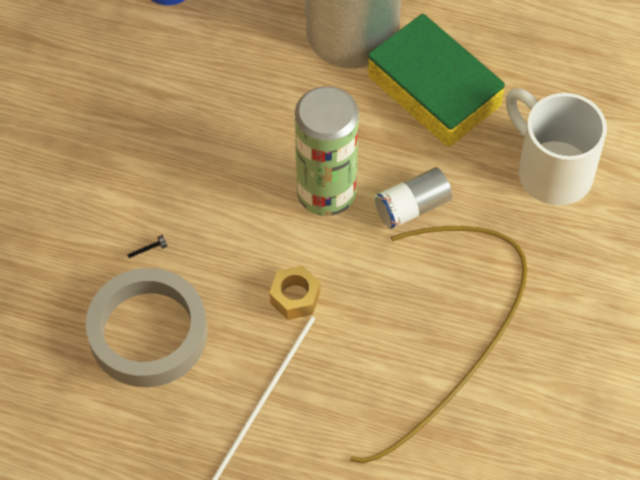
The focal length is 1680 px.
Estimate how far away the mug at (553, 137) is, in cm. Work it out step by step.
True span ≈ 9.9 cm
Edges: (547, 203), (558, 93)
Span in pixels = √((558 - 547)² + (203 - 93)²) = 111 px
Distance = focal length × true span / span in pixels = 1680 × 9.9 / 111 = 149.8 cm
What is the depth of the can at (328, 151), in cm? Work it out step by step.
True span ≈ 5.2 cm
Edges: (295, 151), (357, 151)
Span in pixels = 357 - 295 = 62 px
Distance = focal length × true span / span in pixels = 1680 × 5.2 / 62 = 140.9 cm
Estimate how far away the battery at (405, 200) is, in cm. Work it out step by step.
True span ≈ 6.5 cm
Edges: (379, 213), (447, 181)
Span in pixels = √((447 - 379)² + (213 - 181)²) = 75 px
Distance = focal length × true span / span in pixels = 1680 × 6.5 / 75 = 145.6 cm
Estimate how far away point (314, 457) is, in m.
1.382
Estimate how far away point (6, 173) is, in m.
1.514
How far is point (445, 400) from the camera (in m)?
1.401
